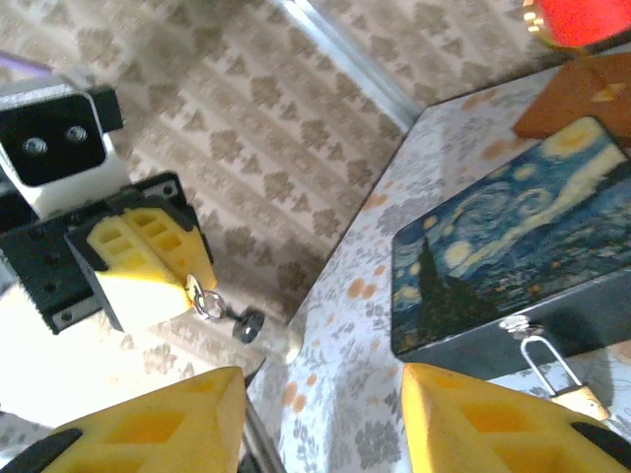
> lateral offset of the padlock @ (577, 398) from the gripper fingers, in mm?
Right: 193 mm
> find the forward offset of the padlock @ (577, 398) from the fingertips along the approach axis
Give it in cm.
13.5 cm
